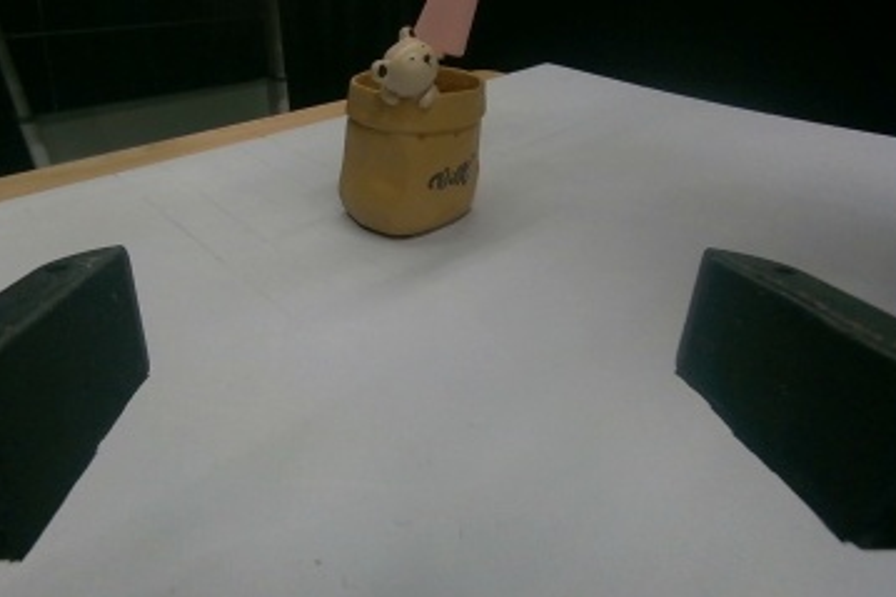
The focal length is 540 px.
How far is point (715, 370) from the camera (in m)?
0.084
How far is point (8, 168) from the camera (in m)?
1.393
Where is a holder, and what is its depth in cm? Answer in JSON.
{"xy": [413, 156], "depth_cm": 27.8}
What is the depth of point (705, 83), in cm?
66.7
